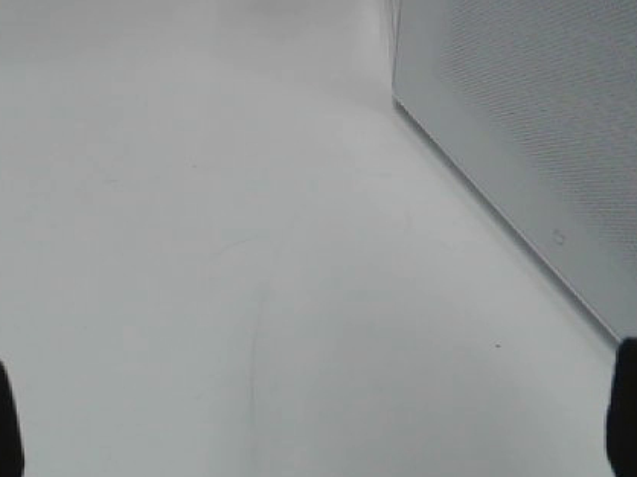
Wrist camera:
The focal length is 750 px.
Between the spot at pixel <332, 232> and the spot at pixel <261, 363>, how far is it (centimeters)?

They're about 10.3 cm apart.

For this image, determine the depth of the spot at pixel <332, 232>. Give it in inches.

The camera is 18.6 in from the spot at pixel <332, 232>.

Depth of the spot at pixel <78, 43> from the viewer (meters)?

I'd estimate 0.601 m.

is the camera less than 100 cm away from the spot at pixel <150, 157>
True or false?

true

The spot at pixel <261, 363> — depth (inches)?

Its depth is about 16.2 in.

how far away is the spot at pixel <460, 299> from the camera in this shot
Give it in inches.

Around 17.3 in.

